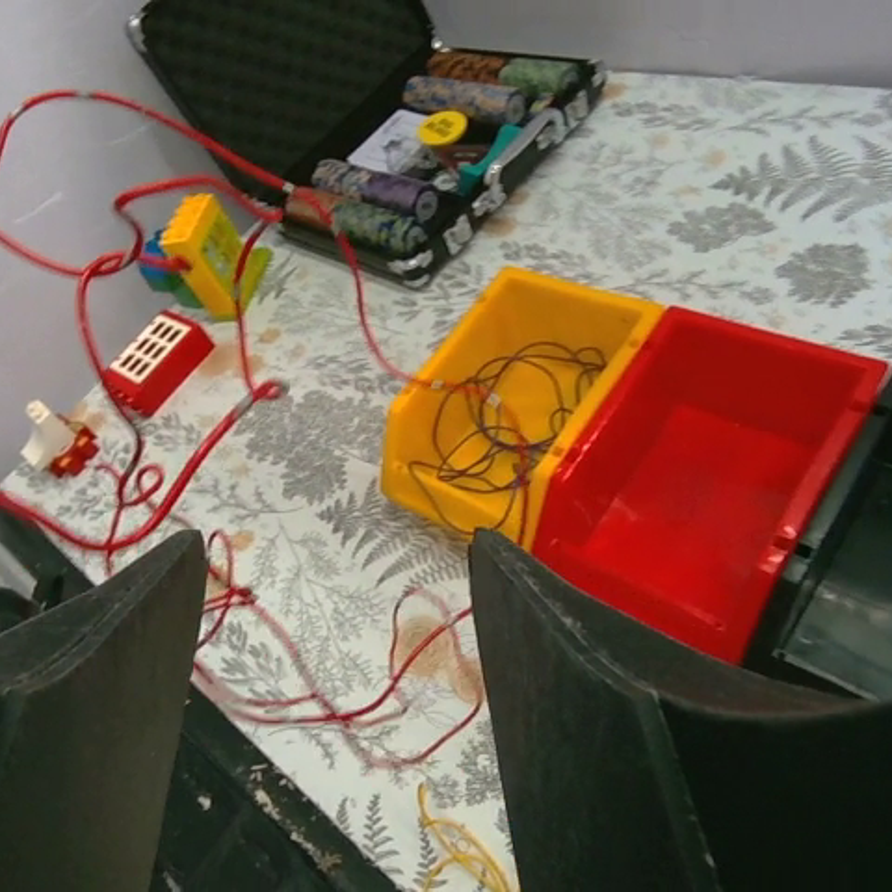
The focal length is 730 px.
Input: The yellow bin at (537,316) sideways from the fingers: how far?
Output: Roughly 13.9 centimetres right for the yellow bin at (537,316).
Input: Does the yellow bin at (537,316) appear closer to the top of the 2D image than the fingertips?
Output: Yes.
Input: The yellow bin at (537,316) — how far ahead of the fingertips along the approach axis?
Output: The yellow bin at (537,316) is 33.0 centimetres ahead.
